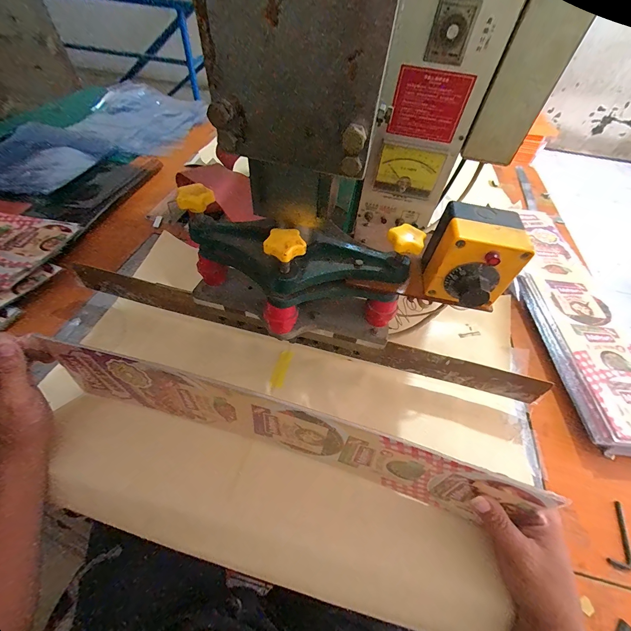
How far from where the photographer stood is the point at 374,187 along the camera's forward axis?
0.508 meters

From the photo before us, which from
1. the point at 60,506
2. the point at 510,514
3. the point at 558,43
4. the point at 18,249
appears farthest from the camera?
the point at 18,249

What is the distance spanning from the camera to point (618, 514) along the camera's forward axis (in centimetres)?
37.1

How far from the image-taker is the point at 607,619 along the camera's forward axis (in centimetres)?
31.6

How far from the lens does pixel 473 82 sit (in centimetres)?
38.1

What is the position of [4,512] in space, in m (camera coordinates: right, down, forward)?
(-0.371, 0.235, 0.350)

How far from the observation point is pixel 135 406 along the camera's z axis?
0.400 meters

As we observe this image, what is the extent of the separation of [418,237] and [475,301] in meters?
0.082

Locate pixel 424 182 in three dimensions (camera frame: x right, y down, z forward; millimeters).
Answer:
(179, -219, 482)

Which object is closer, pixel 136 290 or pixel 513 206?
pixel 136 290

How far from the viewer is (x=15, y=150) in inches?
31.62

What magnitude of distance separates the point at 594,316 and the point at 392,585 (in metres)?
0.551

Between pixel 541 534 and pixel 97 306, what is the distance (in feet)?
2.278

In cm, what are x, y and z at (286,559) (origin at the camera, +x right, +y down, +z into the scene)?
(-3.4, 29.3, 35.3)

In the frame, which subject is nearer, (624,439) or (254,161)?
(254,161)

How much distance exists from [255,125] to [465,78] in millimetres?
333

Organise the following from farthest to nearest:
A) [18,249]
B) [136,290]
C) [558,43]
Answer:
1. [18,249]
2. [136,290]
3. [558,43]

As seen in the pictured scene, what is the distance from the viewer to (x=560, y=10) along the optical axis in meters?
0.317

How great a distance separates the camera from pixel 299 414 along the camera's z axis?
306 mm

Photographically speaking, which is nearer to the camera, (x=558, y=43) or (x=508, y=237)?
(x=508, y=237)

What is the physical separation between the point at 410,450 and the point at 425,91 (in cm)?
45.1

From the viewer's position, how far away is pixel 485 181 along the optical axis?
92.0 cm

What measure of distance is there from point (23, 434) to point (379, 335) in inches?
16.72
